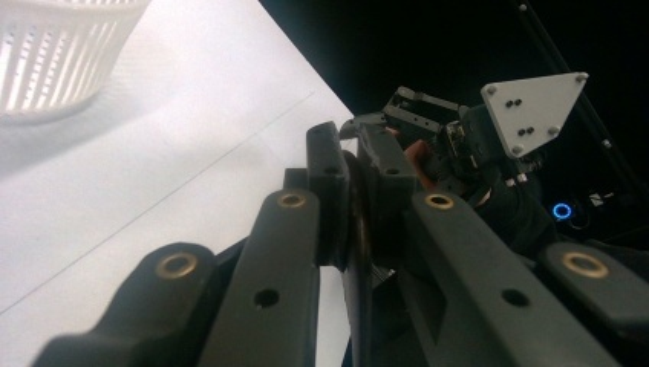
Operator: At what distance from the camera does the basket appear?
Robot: approx. 17.1 cm
